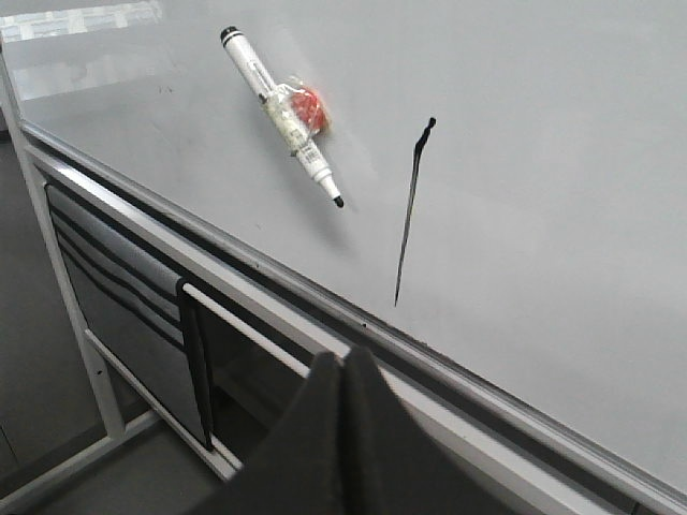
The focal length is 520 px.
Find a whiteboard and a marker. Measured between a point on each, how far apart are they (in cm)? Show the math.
Whiteboard: pixel (544, 273), depth ≈ 26.4 cm
Marker: pixel (273, 93), depth ≈ 33.0 cm
Gap across the image ≈ 18.2 cm
Depth gap = 33.0 − 26.4 = 6.6 cm
Straight-line distance = √(gap across the image² + depth gap²) = √(18.2² + 6.6²) = 19.4 cm
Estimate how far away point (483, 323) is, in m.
0.305
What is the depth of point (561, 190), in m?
0.242
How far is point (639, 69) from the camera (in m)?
0.203
